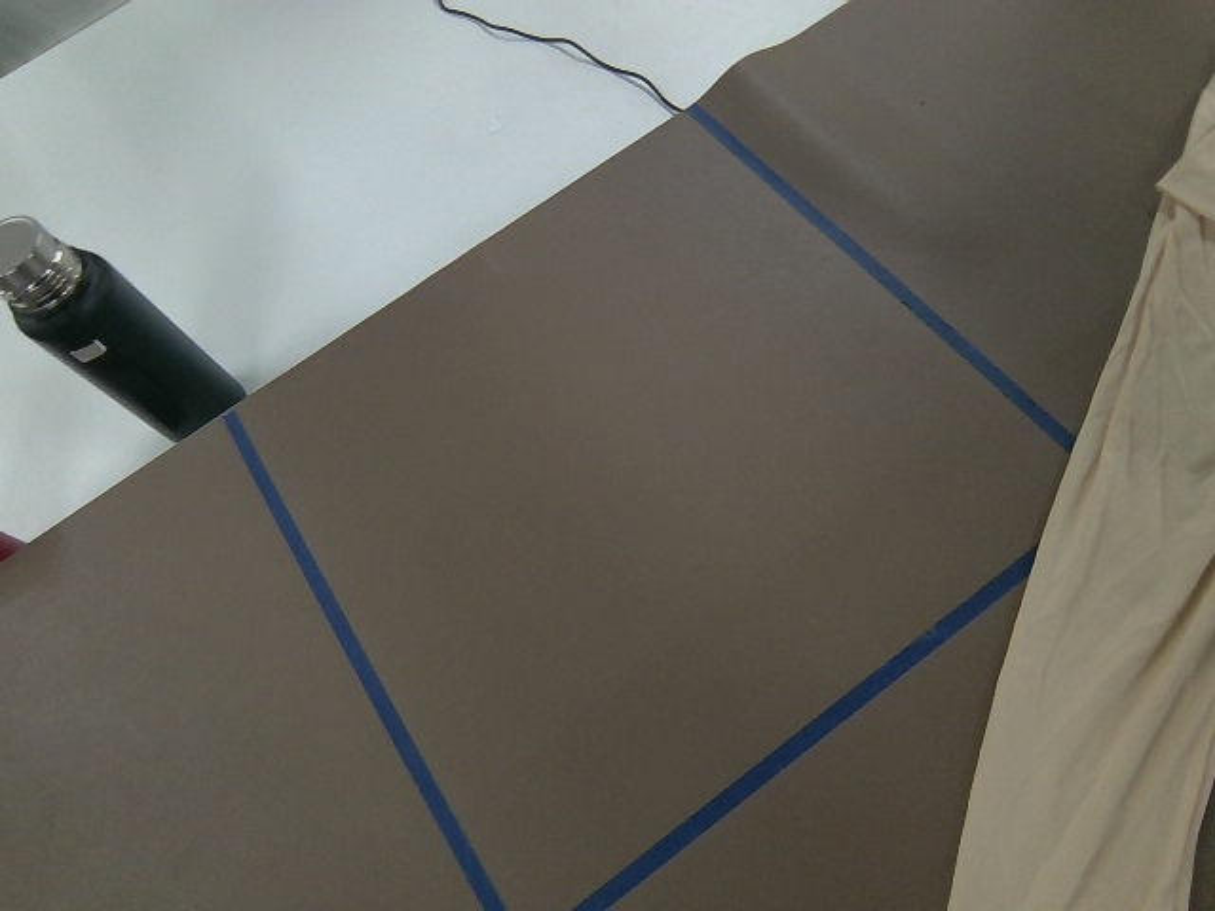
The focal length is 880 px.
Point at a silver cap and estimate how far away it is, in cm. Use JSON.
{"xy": [40, 266], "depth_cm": 55.2}
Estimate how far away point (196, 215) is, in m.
0.852
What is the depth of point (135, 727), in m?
0.528
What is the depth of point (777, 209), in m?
0.608
